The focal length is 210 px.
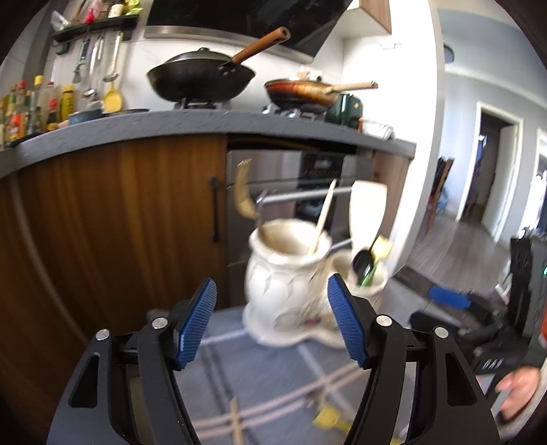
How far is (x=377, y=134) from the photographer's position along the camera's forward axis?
3.095ft

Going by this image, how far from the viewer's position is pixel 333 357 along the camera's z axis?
240mm

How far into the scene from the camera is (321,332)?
25.0 centimetres

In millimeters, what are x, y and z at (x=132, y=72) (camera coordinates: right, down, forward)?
(-577, -620, 560)

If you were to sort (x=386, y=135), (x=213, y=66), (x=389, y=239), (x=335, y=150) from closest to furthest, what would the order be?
(x=213, y=66) → (x=335, y=150) → (x=386, y=135) → (x=389, y=239)

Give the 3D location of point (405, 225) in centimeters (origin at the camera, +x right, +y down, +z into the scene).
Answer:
(76.7, 1.2, 106.4)

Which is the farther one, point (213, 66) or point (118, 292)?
point (213, 66)

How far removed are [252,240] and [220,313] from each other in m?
0.158

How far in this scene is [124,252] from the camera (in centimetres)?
35.8

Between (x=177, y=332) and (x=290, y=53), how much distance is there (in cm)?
123.3

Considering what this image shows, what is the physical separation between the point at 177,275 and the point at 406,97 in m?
1.330

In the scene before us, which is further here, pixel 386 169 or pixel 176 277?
pixel 386 169

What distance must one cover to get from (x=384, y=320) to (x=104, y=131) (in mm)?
402

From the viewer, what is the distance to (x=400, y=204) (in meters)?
1.076

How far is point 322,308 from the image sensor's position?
0.220 metres

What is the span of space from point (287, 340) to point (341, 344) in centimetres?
7.4

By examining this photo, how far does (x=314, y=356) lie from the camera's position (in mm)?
241

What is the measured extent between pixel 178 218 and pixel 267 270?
283mm

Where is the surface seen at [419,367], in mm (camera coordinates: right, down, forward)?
(64, 63, 60)

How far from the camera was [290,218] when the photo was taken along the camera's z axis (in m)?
0.598

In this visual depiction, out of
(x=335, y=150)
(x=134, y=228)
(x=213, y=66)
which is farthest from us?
(x=335, y=150)

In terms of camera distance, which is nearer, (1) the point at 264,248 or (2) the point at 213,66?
(1) the point at 264,248

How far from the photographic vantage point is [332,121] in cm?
110.0
